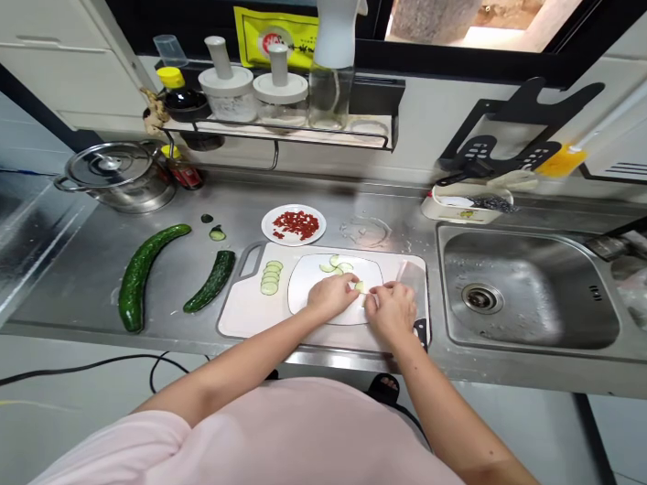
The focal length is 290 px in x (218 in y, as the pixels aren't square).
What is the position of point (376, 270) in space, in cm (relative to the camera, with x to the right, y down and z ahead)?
(10.9, 7.5, 59.7)

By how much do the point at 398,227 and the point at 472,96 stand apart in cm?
35.1

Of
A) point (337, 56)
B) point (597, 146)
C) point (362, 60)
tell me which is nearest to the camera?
point (337, 56)

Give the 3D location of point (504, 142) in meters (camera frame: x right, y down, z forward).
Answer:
(0.353, -0.259, 0.574)

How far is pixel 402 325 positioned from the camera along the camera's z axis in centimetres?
47.6

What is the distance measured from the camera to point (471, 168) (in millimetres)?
551

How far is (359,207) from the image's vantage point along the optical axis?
73.1 centimetres

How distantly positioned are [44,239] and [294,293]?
0.592m

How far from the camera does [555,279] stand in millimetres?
808

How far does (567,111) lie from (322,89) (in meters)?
0.401

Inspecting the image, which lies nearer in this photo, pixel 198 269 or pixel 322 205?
pixel 198 269

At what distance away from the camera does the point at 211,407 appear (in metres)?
0.303

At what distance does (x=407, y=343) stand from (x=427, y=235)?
35.6 centimetres

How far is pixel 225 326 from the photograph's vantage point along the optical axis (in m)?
0.535

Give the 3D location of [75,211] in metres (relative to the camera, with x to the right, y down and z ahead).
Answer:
(-0.594, -0.098, 0.686)

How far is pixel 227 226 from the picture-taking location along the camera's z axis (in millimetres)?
674

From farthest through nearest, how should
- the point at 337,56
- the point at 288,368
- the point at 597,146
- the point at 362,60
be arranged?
the point at 288,368
the point at 597,146
the point at 362,60
the point at 337,56

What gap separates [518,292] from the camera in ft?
2.689

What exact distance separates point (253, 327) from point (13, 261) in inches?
21.85

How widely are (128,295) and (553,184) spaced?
0.939 meters

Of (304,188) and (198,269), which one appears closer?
(198,269)

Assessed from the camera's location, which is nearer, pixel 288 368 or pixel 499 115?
pixel 499 115

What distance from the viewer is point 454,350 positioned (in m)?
0.538
